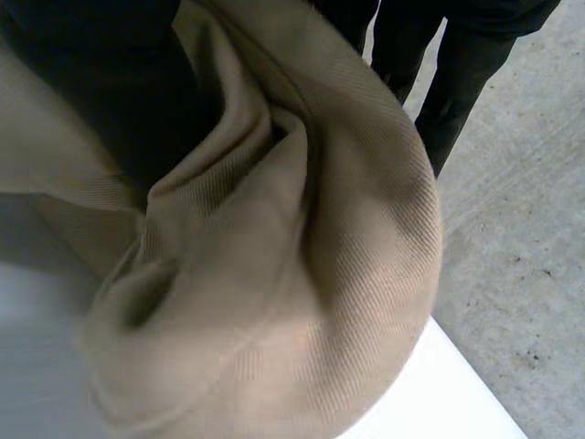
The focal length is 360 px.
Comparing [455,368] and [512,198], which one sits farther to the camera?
[512,198]

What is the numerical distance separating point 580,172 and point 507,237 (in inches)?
5.16

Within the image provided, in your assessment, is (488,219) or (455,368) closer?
(455,368)

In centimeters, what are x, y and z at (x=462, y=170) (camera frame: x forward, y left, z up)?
(59.1, -28.6, 7.6)

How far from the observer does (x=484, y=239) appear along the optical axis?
1.815 feet

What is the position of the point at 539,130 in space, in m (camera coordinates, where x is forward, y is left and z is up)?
(0.545, -0.382, 0.132)

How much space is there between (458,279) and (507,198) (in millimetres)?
146

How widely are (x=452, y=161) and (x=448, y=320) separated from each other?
26.0cm

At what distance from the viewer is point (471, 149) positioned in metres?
0.59

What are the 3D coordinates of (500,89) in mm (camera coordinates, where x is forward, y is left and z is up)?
(587, -347, 209)

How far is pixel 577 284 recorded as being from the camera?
48.3cm

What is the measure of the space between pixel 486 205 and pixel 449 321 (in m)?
0.19

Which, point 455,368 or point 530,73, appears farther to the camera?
point 530,73

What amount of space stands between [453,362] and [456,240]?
0.20 meters

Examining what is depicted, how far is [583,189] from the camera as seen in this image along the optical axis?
0.50 metres

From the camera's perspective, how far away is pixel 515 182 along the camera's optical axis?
0.55 meters

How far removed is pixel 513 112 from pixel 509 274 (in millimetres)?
258

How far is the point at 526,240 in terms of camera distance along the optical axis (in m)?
0.52

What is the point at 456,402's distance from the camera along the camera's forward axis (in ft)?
1.07

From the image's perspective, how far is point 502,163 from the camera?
562 millimetres

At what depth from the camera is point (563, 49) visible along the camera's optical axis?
1.806 ft
